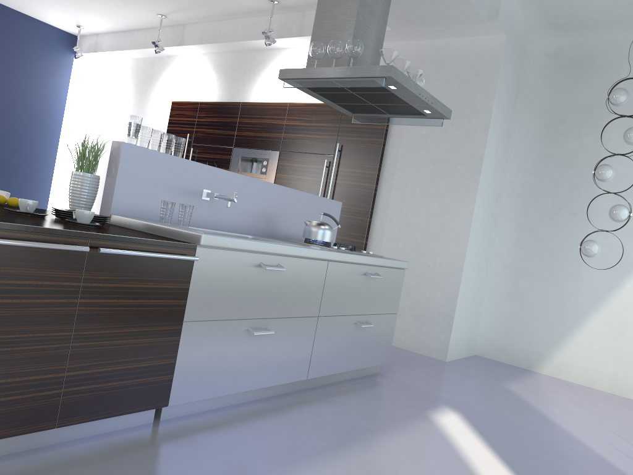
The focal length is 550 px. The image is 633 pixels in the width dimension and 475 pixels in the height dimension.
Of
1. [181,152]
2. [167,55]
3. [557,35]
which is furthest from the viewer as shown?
[167,55]

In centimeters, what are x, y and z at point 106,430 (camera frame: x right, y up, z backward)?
(-90, -83, -236)

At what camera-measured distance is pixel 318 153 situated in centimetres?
634

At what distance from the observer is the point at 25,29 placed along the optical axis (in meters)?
8.45

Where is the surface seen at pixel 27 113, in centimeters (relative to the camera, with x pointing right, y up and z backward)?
(-457, 196, -867)

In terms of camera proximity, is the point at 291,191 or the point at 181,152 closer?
the point at 181,152

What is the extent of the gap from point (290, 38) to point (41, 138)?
488cm

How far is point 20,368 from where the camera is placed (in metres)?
1.95

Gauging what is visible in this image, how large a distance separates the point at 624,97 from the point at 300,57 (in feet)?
11.8

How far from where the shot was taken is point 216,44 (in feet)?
23.6

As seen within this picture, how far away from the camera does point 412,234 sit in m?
5.63

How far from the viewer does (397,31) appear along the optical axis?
224 inches

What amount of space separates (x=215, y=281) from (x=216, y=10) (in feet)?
17.2

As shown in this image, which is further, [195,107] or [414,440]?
[195,107]

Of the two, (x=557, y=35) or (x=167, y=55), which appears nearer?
(x=557, y=35)

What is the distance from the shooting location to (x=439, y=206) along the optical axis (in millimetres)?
5492

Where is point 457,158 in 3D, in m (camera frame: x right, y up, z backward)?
(1.40, 0.78, -5.43)

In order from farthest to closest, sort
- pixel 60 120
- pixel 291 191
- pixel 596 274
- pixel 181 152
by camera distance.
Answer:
1. pixel 60 120
2. pixel 596 274
3. pixel 291 191
4. pixel 181 152

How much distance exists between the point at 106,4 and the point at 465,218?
5561 millimetres

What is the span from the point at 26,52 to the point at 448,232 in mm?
7172

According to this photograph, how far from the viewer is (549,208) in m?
5.71

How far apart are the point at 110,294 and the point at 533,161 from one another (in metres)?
4.92

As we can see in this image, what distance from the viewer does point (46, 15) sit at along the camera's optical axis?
8.29m
